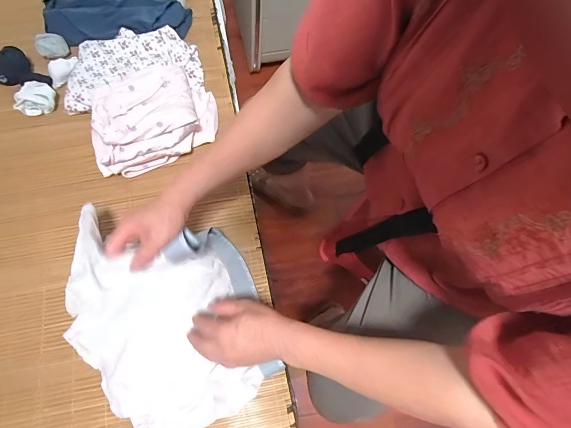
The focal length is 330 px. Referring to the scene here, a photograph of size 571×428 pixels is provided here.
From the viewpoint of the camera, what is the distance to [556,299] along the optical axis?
0.246 meters

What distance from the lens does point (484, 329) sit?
12.18 inches

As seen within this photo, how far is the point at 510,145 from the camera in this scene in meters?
0.246

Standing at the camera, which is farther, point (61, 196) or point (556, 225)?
point (61, 196)

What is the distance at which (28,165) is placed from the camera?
0.581m

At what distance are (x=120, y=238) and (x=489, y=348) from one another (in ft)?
1.296

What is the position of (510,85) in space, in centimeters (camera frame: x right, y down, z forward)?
(14.5, -8.4, 23.1)

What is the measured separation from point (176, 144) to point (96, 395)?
42.1 cm

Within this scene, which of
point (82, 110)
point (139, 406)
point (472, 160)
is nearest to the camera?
point (472, 160)

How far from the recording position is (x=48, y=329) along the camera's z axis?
48.6 centimetres

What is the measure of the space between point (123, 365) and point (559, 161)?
1.757 feet

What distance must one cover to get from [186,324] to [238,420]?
155 mm

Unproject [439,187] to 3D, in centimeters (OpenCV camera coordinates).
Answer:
(13.5, -2.3, 30.8)

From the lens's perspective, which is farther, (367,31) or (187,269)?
(187,269)

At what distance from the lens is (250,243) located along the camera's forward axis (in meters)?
0.562

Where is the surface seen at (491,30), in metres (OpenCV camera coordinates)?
(0.129, -0.117, 0.224)

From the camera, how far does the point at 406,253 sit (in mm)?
463

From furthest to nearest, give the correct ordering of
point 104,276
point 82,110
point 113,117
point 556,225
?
1. point 82,110
2. point 113,117
3. point 104,276
4. point 556,225

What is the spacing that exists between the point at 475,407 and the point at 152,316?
0.417m

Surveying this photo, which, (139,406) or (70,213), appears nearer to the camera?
(139,406)

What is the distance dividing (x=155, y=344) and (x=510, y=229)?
0.460m

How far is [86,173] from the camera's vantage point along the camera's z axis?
58.6cm

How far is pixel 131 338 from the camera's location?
0.474m
